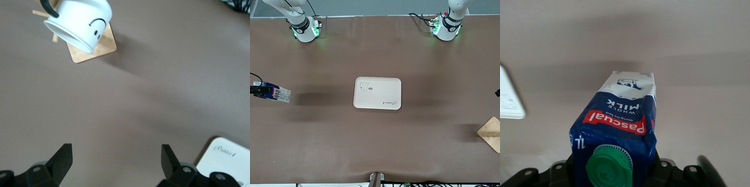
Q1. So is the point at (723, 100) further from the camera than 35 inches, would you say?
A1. no

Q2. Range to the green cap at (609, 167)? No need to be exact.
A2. 4 inches

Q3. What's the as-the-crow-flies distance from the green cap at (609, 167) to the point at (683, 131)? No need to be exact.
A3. 17 inches

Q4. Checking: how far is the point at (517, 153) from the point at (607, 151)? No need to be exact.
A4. 32 inches

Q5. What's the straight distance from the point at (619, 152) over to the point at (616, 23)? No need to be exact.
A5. 13 inches

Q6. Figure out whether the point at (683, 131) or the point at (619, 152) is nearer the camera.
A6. the point at (619, 152)

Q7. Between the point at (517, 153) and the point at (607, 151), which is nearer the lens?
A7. the point at (607, 151)

